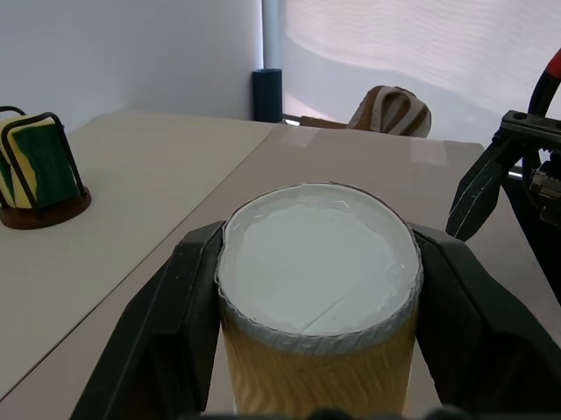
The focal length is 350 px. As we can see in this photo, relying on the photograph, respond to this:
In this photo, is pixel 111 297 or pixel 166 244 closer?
pixel 111 297

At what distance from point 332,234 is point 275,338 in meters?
0.03

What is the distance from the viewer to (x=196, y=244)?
8.2 centimetres

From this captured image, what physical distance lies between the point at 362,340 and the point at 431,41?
134.4cm

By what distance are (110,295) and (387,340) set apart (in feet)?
1.01

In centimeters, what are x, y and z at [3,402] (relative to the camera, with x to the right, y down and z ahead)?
(-18.8, 13.1, 23.1)

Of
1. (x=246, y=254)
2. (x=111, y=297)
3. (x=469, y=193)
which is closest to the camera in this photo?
(x=246, y=254)

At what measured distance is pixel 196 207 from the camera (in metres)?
0.45

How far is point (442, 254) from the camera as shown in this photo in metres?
0.07

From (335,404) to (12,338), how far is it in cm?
31.2

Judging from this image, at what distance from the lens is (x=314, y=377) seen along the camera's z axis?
2.76 inches

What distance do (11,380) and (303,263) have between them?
0.910 ft

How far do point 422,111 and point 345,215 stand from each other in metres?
1.27

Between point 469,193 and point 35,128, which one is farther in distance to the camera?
point 35,128

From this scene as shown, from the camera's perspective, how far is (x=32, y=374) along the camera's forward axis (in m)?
0.25

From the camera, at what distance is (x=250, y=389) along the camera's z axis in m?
0.08

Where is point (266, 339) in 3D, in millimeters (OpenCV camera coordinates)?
(-3, 26, 70)

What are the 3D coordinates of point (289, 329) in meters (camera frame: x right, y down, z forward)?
(0.001, 0.024, 0.069)

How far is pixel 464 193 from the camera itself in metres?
0.16

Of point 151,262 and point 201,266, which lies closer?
point 201,266

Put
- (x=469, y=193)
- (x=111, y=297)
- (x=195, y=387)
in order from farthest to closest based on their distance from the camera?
1. (x=111, y=297)
2. (x=469, y=193)
3. (x=195, y=387)

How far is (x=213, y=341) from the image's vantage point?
0.08 meters

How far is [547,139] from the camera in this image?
6.74 inches
